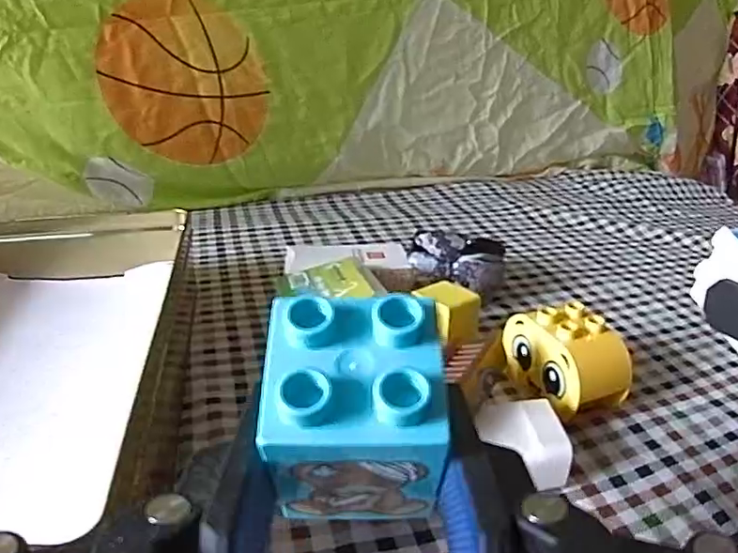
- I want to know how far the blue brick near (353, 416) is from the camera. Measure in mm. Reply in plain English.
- From the lens, the blue brick near (353, 416) is about 90 mm away.
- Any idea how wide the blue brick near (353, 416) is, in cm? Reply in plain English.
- The span of the blue brick near (353, 416) from edge to edge is 3.1 cm.
